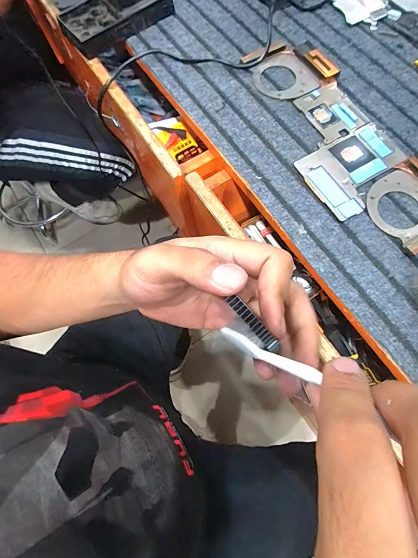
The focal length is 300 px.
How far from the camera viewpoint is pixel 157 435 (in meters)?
0.355

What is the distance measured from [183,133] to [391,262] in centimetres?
37.8

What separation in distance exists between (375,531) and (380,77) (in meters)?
0.518

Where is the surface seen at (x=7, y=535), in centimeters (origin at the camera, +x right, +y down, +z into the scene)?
(-12.5, 16.1, 20.1)

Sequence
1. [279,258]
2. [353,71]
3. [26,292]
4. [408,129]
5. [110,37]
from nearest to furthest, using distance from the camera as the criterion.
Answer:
[279,258], [26,292], [408,129], [353,71], [110,37]

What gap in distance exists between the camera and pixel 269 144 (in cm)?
38.1

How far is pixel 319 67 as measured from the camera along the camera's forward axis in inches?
16.13

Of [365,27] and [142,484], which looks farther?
[365,27]

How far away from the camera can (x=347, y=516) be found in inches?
2.82

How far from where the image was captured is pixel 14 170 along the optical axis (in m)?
0.783

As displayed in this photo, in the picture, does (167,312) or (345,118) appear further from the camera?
(345,118)

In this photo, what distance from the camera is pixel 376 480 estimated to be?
7.3cm

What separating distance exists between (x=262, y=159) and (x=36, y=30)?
73.6 cm

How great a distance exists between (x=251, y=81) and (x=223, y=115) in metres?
0.075

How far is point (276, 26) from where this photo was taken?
17.88 inches

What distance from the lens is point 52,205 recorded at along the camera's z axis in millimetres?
1296

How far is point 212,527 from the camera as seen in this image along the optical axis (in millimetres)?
387

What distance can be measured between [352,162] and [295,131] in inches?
3.36

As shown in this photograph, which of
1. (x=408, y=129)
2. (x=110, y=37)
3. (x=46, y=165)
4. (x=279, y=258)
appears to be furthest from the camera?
(x=46, y=165)

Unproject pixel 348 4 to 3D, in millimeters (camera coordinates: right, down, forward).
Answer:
(218, -427, 451)

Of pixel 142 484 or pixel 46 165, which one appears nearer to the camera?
pixel 142 484

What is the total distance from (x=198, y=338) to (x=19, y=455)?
0.856 meters

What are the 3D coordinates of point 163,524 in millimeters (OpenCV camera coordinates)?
(-41, 228, 290)
